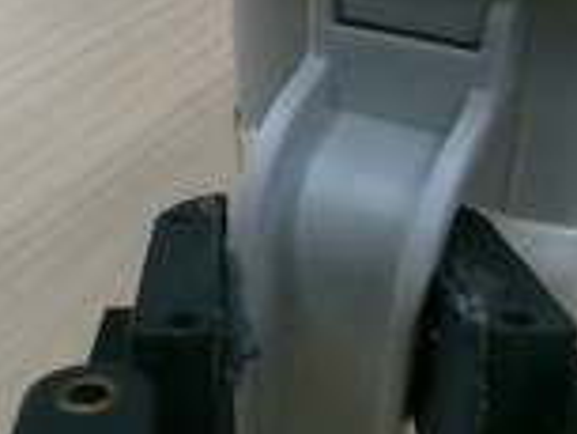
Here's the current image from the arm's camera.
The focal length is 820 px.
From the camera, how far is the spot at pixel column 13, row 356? 181 mm
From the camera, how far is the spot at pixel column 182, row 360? 75 mm
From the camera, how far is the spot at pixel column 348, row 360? 86 mm
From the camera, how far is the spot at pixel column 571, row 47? 82 mm
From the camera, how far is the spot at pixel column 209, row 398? 76 mm
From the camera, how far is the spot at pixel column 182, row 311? 78 mm
